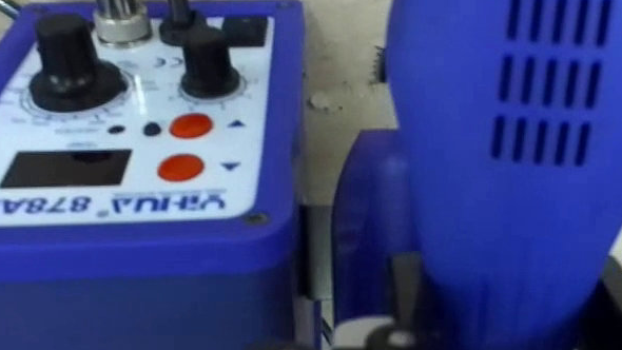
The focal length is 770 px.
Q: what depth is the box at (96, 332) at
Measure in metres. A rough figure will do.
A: 0.20
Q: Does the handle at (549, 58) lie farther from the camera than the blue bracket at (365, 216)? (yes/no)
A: No
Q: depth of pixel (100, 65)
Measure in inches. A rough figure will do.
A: 9
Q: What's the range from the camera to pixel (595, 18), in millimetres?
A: 118
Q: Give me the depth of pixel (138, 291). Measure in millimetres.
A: 187
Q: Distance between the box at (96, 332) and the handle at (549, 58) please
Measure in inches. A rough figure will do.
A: 5
